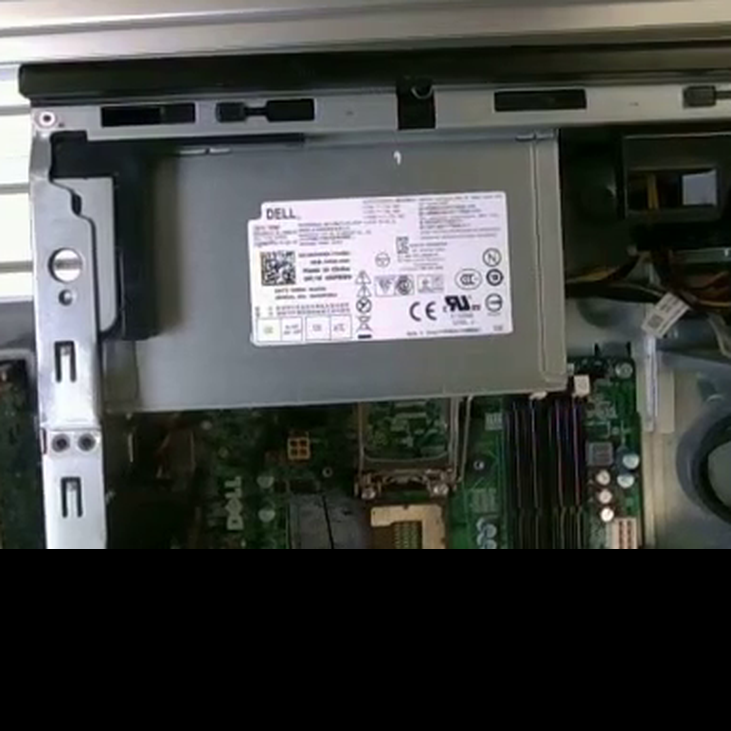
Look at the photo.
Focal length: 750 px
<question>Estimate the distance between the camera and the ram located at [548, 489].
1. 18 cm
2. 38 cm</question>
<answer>2</answer>
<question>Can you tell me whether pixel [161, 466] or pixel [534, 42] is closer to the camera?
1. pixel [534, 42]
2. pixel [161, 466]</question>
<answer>2</answer>
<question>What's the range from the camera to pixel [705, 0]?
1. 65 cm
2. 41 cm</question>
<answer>2</answer>
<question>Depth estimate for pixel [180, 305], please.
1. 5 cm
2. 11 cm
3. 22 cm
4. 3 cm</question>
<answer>3</answer>
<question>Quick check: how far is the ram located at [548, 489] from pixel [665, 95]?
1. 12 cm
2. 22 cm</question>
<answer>2</answer>
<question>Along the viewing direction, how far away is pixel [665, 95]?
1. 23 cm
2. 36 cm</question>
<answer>1</answer>
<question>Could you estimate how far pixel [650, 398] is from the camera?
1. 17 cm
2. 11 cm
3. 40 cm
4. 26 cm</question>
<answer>3</answer>
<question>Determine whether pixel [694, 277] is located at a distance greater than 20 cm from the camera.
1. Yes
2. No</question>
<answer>1</answer>
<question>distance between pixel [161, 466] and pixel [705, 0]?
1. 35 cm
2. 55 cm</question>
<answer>1</answer>
